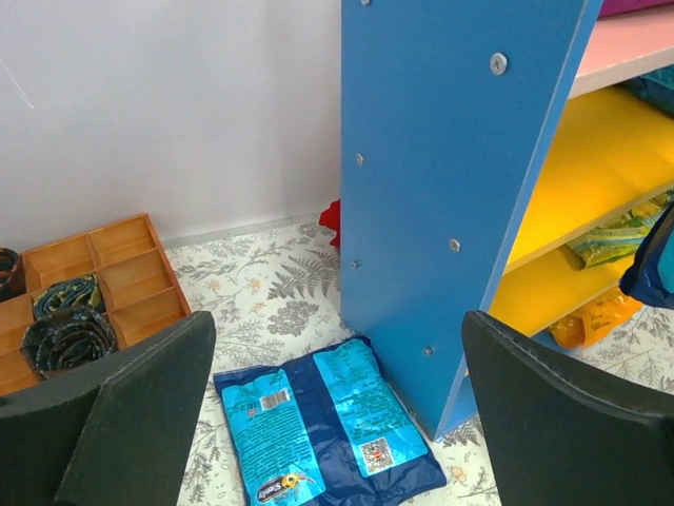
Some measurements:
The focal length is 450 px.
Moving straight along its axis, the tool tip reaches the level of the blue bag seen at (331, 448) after 61 mm.
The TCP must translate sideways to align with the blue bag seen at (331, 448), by 14 mm left.
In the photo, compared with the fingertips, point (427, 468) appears lower.
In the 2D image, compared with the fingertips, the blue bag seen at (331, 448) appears lower.
